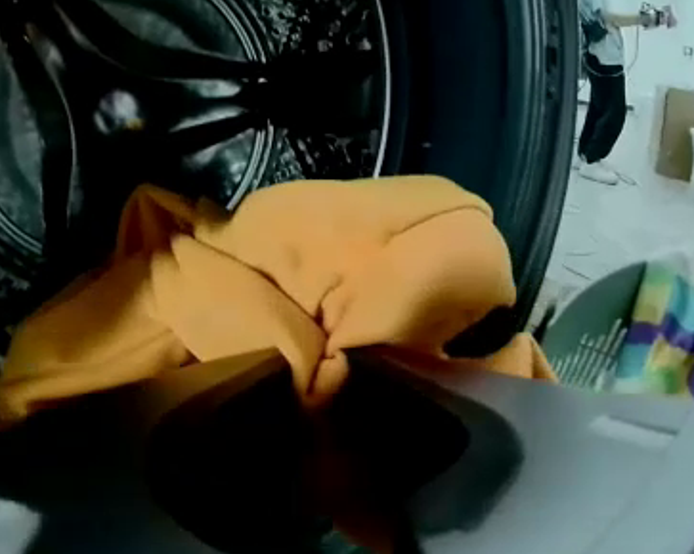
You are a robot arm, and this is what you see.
- please estimate depth for the spot at (385, 100)
Reply in plain English.
- From the viewpoint of this photo, the spot at (385, 100) is 0.159 m away.
- How far is the washing machine seen at (475, 10) from where the picture was taken? Reply in plain English. It may not be in the frame, in which case answer "N/A".
- The distance between the lens and the washing machine seen at (475, 10) is 0.089 m.
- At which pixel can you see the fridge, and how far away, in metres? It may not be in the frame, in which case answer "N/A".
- N/A
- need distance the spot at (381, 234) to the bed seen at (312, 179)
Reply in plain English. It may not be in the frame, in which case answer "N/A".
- N/A
